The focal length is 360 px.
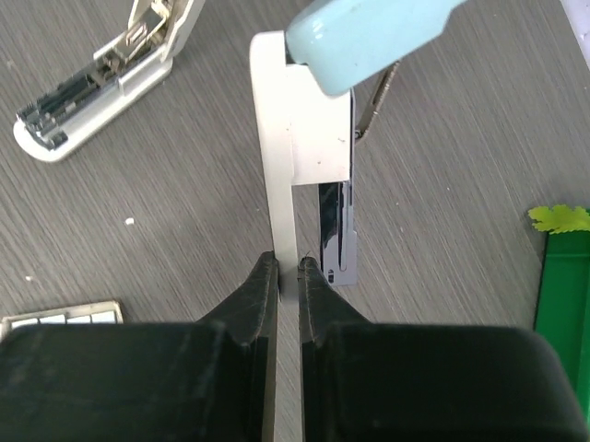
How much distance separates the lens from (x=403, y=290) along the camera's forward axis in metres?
0.295

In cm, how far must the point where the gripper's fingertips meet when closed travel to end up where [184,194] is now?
12.2

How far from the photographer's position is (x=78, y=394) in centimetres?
3.0

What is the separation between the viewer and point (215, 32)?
260 mm

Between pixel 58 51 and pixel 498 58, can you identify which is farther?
pixel 498 58

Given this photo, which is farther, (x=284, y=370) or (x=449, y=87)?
(x=449, y=87)

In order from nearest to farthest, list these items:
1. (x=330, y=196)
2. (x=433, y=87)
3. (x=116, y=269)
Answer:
(x=330, y=196), (x=116, y=269), (x=433, y=87)

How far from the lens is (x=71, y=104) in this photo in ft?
0.670

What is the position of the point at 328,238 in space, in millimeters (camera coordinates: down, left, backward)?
(7, -12, -137)

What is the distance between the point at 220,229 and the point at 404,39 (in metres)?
0.182

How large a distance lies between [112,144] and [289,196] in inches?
6.48

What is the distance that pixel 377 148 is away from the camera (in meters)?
0.299

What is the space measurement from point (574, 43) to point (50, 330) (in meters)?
0.547

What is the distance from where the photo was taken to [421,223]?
1.009 ft

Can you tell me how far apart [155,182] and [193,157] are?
0.031m

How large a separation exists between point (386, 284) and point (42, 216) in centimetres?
24.2

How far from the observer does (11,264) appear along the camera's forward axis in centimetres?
20.4

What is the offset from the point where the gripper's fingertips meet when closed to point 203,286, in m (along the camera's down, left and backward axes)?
(0.026, 0.059, -0.091)

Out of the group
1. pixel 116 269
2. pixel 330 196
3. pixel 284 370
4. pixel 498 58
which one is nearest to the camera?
pixel 330 196

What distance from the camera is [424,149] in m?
0.316

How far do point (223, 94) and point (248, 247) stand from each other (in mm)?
111

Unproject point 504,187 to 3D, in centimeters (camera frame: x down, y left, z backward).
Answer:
(-3.2, -20.1, -34.7)

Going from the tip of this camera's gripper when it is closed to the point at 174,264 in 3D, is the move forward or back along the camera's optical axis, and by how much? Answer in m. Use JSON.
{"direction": "forward", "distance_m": 0.086}

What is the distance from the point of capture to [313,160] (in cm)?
11.3

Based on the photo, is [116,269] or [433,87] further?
[433,87]

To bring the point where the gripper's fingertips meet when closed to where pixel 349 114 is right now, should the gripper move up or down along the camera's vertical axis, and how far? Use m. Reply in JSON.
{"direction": "up", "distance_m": 0.050}

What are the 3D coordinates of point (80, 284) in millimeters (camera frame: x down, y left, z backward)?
(39, 130, -215)
